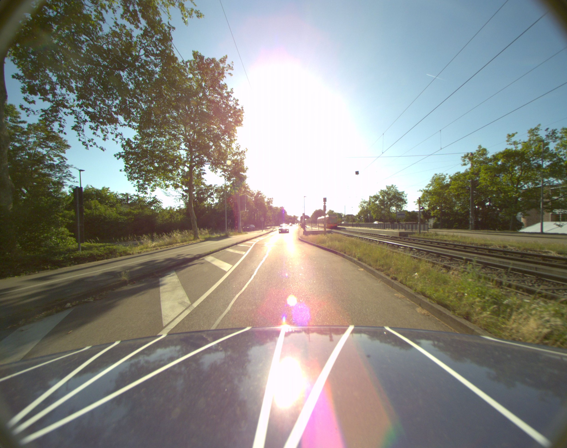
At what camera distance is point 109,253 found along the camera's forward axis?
30.3ft

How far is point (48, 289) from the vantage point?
17.5ft

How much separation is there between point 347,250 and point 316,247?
11.8 feet

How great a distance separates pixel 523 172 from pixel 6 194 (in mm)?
42879

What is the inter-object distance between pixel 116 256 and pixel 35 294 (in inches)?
188

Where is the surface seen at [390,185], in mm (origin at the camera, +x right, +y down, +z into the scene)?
(31544, -12084, 59307)

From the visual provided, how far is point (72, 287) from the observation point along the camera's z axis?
544 centimetres

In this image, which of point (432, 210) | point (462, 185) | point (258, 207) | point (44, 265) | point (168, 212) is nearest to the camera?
point (44, 265)

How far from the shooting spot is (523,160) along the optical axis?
2381cm

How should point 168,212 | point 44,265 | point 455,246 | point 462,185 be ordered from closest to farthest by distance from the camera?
point 44,265, point 455,246, point 462,185, point 168,212

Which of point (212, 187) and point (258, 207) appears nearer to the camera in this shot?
point (212, 187)

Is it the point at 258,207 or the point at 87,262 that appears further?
the point at 258,207

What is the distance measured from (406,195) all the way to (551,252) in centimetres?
5325

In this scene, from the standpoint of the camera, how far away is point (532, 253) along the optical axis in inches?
338

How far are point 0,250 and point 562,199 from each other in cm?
4798

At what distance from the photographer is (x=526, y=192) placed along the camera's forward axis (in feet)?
77.4

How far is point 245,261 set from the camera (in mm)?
9095

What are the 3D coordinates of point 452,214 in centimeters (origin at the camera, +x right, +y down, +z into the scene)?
(3504, -246, 4161)

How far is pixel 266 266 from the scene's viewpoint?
8.14 meters

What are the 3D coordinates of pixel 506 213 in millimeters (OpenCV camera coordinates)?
(33956, -1967, 30480)

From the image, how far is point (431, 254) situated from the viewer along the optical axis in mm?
8718

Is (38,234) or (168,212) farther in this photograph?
(168,212)

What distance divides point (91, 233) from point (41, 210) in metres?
27.3
